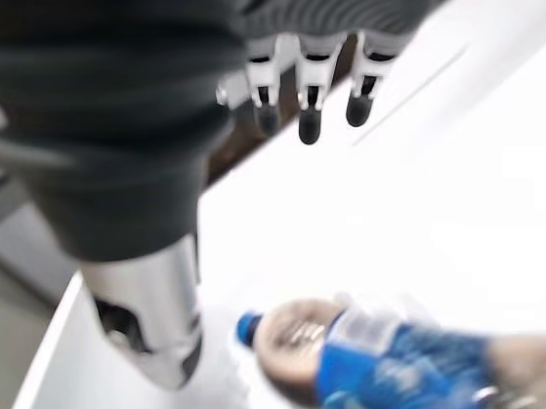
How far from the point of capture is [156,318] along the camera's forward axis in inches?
3.60

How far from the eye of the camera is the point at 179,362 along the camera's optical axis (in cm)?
10.7

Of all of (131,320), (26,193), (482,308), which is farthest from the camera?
(482,308)

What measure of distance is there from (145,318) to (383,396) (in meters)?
0.08

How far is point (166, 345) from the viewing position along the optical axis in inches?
3.90

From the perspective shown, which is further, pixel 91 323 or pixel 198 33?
pixel 91 323

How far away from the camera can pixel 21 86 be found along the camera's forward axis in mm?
44

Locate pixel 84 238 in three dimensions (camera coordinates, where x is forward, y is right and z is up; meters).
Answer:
(0.069, -0.042, -0.008)

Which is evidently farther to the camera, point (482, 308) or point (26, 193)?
point (482, 308)

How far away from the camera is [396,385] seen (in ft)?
0.35

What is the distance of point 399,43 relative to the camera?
0.302 feet

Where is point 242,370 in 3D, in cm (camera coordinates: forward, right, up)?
(18.9, -1.9, -10.2)

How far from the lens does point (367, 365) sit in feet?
0.38

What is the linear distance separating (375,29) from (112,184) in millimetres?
69

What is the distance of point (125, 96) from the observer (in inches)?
1.84

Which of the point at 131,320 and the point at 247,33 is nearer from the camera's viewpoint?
the point at 247,33

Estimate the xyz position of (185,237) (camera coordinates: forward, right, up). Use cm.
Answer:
(7.3, -2.1, -0.8)

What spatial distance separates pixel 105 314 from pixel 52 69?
0.236ft

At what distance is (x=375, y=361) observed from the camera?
0.11 metres

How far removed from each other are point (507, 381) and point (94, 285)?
12.5 centimetres

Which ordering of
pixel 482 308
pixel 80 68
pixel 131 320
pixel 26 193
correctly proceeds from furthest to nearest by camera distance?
1. pixel 482 308
2. pixel 131 320
3. pixel 26 193
4. pixel 80 68

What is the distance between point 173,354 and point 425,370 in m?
0.09

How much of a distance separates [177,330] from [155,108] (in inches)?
2.90
